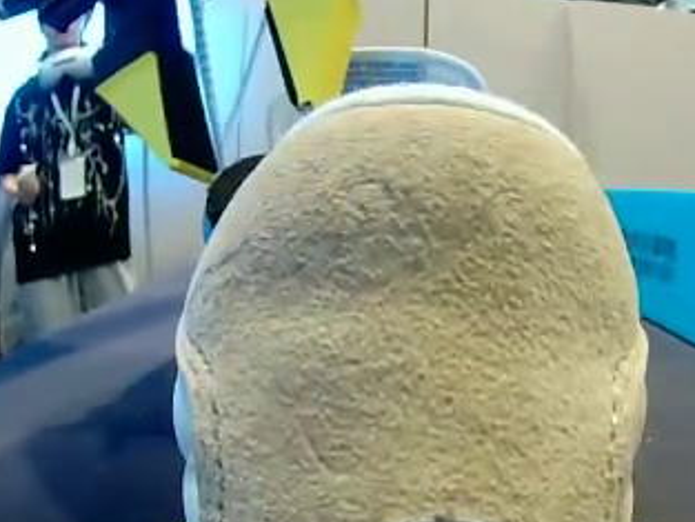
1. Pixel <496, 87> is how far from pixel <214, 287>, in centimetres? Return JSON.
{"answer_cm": 196.6}
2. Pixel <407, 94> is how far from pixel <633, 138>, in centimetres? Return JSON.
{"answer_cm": 207.3}
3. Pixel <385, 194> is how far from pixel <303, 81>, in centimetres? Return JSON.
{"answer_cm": 4.9}
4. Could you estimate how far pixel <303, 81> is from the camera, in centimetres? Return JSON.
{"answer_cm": 9.8}
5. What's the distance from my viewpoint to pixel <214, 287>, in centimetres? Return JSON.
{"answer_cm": 6.9}
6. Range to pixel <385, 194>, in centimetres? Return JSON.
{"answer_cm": 6.4}
